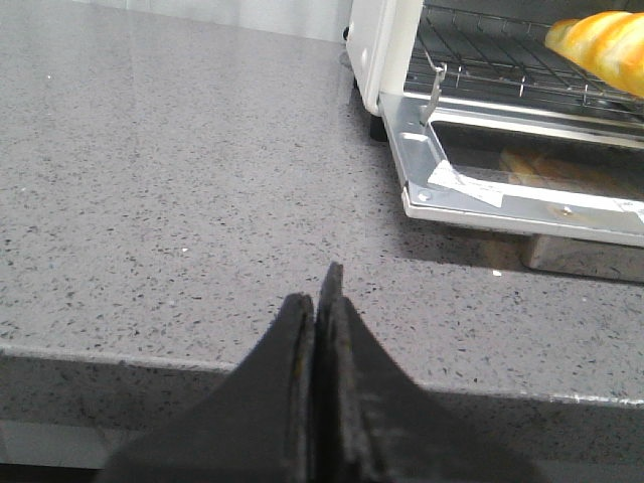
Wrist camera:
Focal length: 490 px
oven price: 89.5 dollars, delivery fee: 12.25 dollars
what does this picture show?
a dark gripper over a speckled counter, facing a small oven with a yellow-orange thing at its rack.
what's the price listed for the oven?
the oven is listed at 89.5 dollars.
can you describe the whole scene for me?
a speckled grey countertop fills most of the view, with a dark gripper poking in from the bottom. at the upper right there's a small white toaster oven with its metal-framed door down and a wire rack inside. something yellow and orange is resting up by the rack.
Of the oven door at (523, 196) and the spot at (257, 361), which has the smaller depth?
the spot at (257, 361)
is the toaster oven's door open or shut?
it's open
